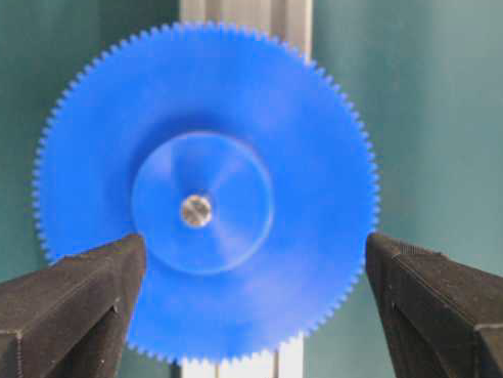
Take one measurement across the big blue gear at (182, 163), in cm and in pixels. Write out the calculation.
True size ≈ 15.9 cm
Opposite edges: (88, 66), (330, 314)
Apparent size = √((330 - 88)² + (314 - 66)²) = 347 px
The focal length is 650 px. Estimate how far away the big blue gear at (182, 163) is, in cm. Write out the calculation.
Depth = focal length · true size / apparent size = 650 · 15.9 / 347 = 29.8 cm
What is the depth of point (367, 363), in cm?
36.3
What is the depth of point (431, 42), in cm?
34.3
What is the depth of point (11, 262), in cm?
35.8
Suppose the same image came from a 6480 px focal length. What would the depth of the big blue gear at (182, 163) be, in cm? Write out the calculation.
Depth = focal length · true size / apparent size = 6480 · 15.9 / 347 = 296.9 cm
